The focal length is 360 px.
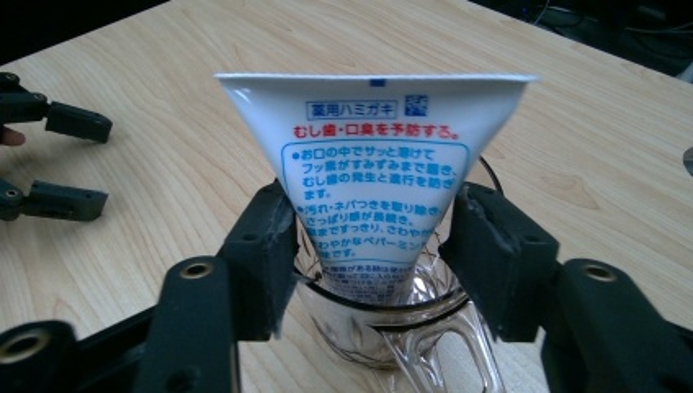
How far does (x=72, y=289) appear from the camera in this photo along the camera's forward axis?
8.37 inches

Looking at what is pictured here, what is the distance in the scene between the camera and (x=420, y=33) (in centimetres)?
36.0

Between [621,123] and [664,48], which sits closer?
[621,123]

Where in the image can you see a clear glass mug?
(412, 333)

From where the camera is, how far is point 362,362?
0.569 ft

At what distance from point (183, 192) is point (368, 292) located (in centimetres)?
20.8

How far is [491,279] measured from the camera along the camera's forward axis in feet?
0.261

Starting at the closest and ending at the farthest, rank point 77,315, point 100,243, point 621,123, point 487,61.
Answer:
point 77,315 → point 100,243 → point 621,123 → point 487,61

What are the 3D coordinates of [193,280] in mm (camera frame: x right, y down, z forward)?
(-28, 16, 66)

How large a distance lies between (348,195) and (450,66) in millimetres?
296

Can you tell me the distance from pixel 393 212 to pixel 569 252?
186 mm

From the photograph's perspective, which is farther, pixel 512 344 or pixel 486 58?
pixel 486 58

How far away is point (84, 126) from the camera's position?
27.1cm

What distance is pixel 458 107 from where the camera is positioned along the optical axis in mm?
60

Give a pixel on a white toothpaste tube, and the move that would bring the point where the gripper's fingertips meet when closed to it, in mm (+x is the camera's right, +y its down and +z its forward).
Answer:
(371, 154), offset (-4, -16, -45)

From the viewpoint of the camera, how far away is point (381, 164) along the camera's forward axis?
0.223 ft

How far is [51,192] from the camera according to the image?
21.1 centimetres

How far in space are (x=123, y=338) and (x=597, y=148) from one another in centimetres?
30.1

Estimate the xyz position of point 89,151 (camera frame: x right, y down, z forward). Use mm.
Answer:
(-207, -37, 285)
